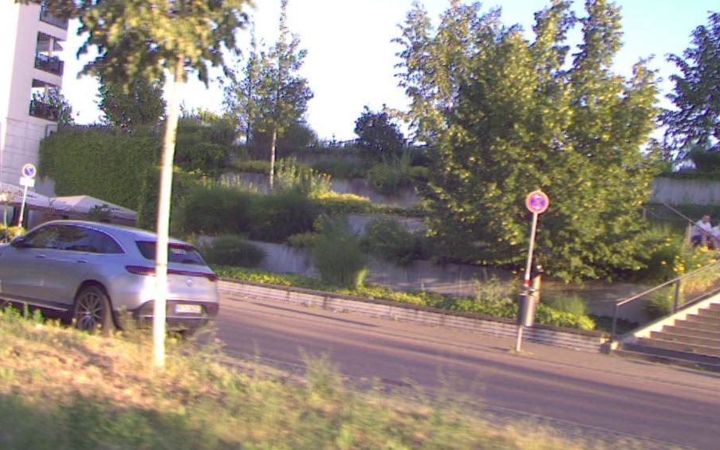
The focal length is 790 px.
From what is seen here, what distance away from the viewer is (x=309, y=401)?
24.1ft

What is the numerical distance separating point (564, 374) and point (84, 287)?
799 cm

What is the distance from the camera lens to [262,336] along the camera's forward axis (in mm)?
14583

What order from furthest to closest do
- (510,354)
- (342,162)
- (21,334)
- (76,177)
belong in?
(76,177) → (342,162) → (510,354) → (21,334)

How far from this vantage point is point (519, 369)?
44.2 feet

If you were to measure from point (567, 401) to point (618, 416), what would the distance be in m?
0.95

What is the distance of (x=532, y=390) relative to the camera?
1140 cm

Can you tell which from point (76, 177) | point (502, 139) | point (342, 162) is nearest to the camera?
point (502, 139)

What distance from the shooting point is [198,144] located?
1413 inches

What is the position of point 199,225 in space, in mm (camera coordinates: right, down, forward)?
(-5630, 66, 27924)

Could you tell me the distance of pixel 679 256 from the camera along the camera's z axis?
19593 millimetres

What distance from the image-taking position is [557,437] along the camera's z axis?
7.90 m

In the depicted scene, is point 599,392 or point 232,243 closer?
point 599,392

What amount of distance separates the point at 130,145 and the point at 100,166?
267 centimetres

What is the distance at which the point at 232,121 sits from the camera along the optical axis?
35.1m

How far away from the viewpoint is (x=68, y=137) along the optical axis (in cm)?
4872

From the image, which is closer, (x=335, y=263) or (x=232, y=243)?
(x=335, y=263)

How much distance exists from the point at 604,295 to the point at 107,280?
43.8ft

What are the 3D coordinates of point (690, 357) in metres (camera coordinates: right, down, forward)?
(7.03, 2.70, 16.41)

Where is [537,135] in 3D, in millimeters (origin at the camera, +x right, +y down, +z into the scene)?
(4047, -1949, 17983)

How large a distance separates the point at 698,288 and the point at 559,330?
13.3ft

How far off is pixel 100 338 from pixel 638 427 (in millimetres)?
6777

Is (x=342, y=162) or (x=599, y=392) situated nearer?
(x=599, y=392)
